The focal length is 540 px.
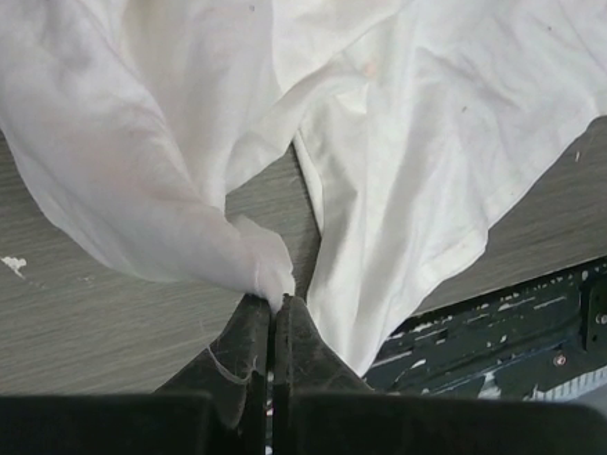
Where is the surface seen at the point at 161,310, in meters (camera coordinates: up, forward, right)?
(-0.049, 0.316, -0.084)

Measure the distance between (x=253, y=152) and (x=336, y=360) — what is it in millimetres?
215

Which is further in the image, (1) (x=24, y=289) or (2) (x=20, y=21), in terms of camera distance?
(1) (x=24, y=289)

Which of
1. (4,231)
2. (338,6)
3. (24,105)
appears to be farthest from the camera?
(338,6)

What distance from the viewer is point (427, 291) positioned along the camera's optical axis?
396mm

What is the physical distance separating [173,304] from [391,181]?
163mm

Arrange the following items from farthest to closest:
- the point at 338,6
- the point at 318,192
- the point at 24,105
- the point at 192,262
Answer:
the point at 318,192 > the point at 338,6 > the point at 24,105 > the point at 192,262

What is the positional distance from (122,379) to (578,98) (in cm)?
39.7

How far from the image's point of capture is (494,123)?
404mm

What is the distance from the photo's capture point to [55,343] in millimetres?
291

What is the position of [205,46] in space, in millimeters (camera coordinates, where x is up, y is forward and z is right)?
(80, 239, -43)

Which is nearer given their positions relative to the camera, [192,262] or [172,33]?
[192,262]

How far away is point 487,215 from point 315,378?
0.36m

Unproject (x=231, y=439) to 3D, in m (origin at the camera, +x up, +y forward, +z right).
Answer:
(-0.017, 0.044, -0.006)

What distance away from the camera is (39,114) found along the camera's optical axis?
0.599ft

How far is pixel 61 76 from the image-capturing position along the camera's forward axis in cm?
18.7

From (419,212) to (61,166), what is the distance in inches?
9.76

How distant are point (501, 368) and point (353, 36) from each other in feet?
1.01

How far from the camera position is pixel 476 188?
1.311ft

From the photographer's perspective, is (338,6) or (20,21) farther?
(338,6)

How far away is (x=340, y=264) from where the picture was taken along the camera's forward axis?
1.140 ft

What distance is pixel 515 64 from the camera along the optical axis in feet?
1.32

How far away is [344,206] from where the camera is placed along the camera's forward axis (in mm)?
344
